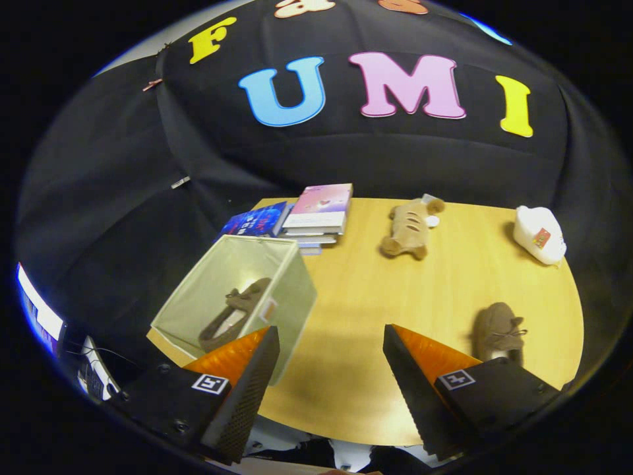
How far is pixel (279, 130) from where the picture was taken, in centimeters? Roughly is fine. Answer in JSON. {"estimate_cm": 72}
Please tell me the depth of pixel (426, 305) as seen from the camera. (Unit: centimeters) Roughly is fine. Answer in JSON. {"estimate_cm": 38}
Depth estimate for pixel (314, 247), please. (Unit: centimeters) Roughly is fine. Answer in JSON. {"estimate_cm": 59}
